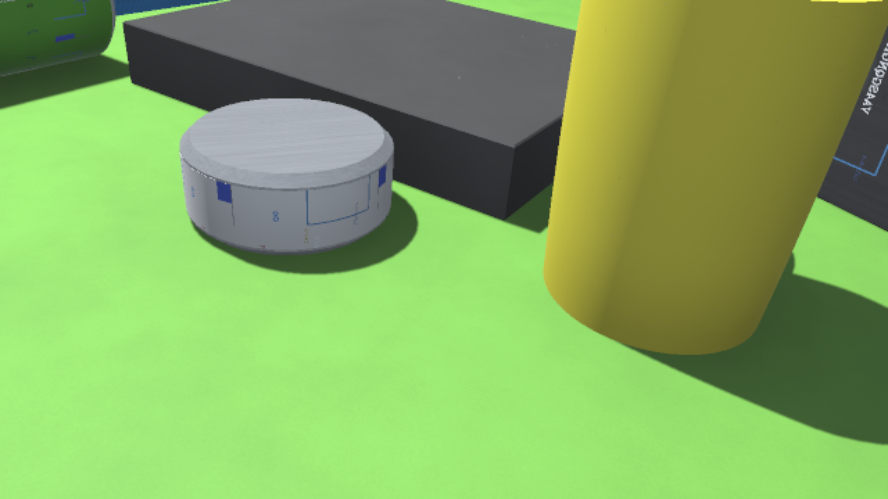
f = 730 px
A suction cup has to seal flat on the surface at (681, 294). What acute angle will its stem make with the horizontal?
3 deg.
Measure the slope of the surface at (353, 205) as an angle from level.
90 deg.
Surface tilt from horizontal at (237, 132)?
0 deg.
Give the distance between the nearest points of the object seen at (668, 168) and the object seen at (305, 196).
6.6 cm.
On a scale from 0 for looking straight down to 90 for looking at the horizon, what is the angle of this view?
59 deg.
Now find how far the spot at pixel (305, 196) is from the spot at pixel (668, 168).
12.7 cm.
